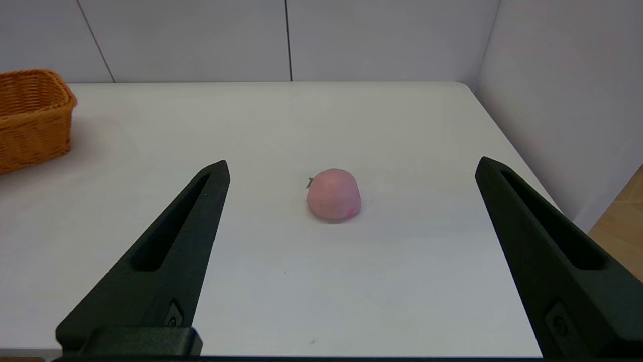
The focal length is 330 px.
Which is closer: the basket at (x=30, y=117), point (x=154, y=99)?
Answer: The basket at (x=30, y=117), it seems.
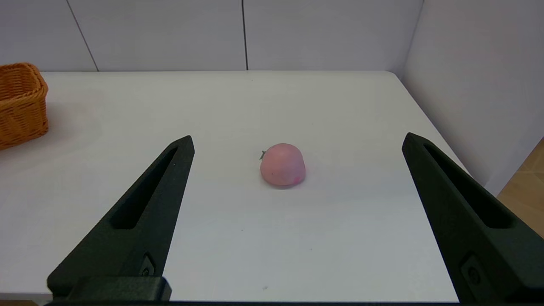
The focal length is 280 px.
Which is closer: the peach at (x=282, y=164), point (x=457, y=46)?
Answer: The peach at (x=282, y=164), it seems.
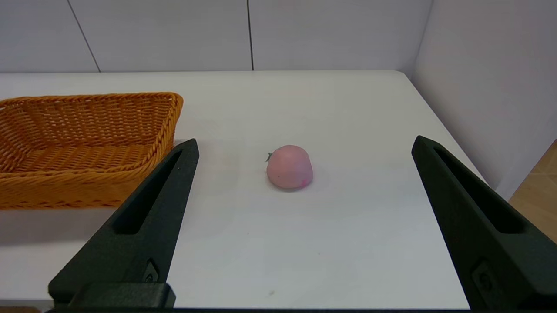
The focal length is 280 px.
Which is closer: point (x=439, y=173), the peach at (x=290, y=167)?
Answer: Point (x=439, y=173), it seems.
